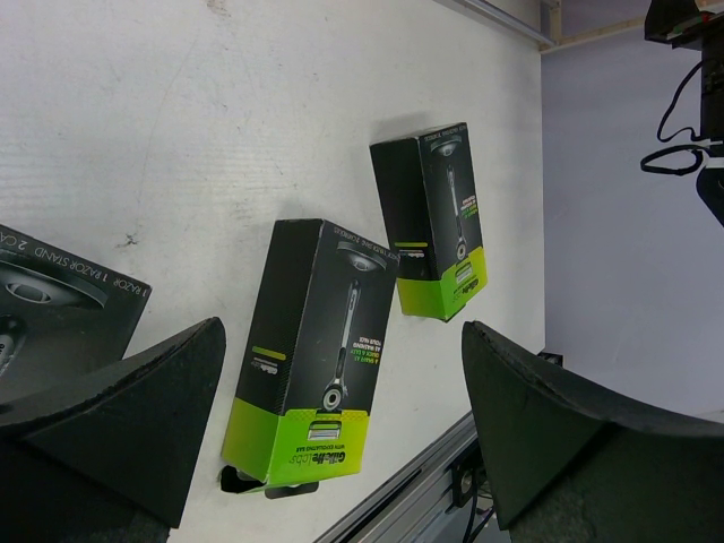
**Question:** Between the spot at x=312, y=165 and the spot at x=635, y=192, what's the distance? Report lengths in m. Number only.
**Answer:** 0.618

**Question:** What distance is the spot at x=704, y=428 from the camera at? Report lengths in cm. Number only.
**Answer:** 6.2

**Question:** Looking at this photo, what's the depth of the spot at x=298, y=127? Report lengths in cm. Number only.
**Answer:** 36.1

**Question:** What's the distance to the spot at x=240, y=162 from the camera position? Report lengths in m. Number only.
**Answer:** 0.323

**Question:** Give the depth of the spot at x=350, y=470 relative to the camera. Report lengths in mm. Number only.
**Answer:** 350

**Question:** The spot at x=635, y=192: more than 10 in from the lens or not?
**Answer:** Yep.

